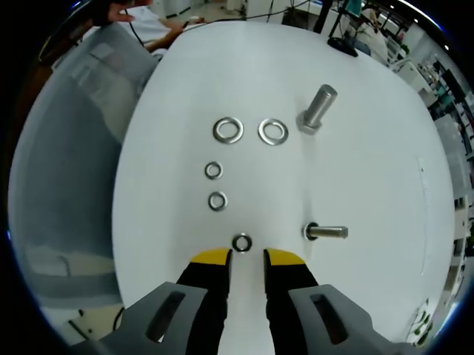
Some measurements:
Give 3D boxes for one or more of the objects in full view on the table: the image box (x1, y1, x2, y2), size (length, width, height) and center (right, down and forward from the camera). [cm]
- silver metal bolt: [303, 223, 348, 241]; [1.7, 1.4, 6.1]; [7.4, 4.7, 11.3] cm
- silver metal bolt: [297, 84, 338, 135]; [2.9, 2.1, 6.6]; [8.4, -7.5, 14.5] cm

